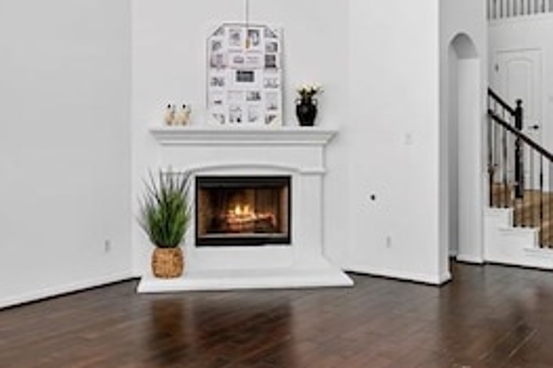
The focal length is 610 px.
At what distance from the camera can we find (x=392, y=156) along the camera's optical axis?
5.95 m

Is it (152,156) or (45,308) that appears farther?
(152,156)

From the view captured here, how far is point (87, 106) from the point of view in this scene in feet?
17.8

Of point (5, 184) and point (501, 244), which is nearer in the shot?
point (5, 184)

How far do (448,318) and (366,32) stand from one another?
9.64 feet

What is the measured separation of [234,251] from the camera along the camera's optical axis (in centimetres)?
605

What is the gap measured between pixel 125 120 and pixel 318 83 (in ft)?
6.48

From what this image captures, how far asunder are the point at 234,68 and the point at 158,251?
75.5 inches

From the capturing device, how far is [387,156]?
597 centimetres

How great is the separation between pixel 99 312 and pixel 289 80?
2884 mm

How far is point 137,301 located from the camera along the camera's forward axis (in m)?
5.13

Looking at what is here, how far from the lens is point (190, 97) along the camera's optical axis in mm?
5955

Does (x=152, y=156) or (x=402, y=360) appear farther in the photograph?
(x=152, y=156)

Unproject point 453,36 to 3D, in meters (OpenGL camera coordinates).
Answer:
(1.77, 1.50, -6.02)

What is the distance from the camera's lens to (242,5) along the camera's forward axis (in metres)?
5.97

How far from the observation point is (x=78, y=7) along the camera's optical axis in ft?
17.4

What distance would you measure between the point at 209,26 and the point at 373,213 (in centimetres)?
248

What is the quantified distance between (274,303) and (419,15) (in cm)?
300

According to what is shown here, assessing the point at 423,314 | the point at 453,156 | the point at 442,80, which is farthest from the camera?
the point at 453,156

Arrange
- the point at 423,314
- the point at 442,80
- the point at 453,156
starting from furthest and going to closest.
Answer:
the point at 453,156, the point at 442,80, the point at 423,314

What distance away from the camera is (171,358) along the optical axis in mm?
3805

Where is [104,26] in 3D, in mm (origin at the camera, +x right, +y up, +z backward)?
(-1600, 1471, -5510)

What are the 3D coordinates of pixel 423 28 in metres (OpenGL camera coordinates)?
(1.39, 1.49, -5.66)
